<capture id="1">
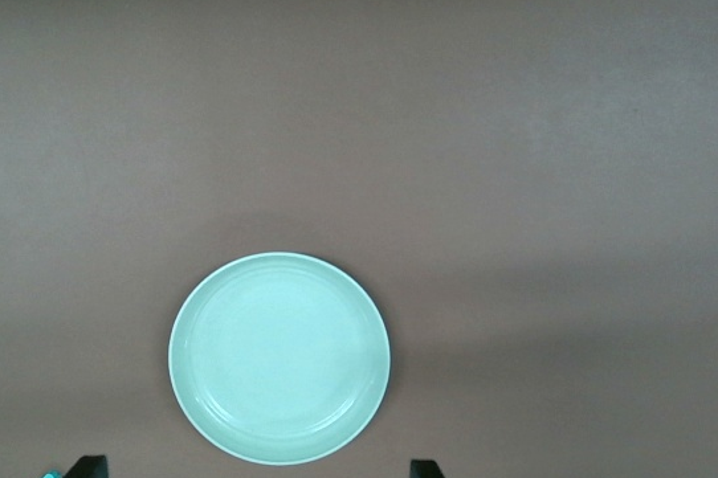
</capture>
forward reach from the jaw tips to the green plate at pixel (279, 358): 0.313 metres
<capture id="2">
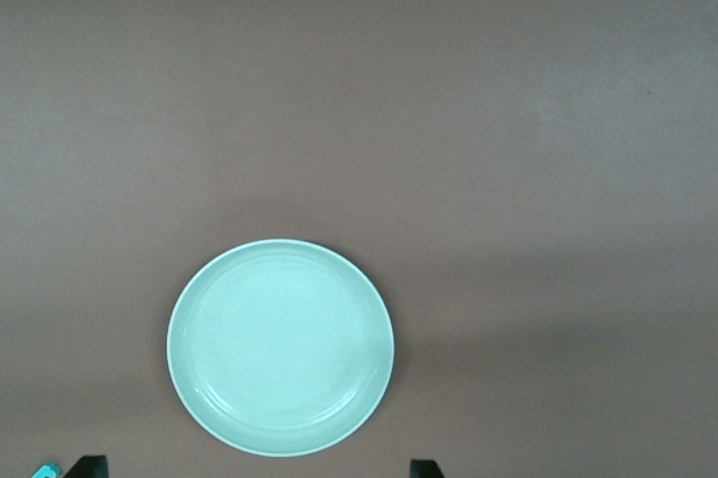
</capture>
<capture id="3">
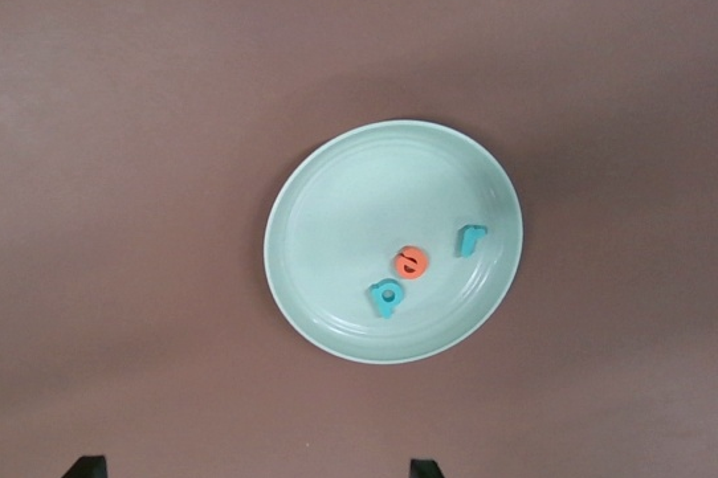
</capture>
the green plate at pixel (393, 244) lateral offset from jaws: 0.091 metres to the right
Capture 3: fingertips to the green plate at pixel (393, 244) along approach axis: 0.258 metres
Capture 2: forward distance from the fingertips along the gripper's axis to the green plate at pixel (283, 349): 0.304 metres
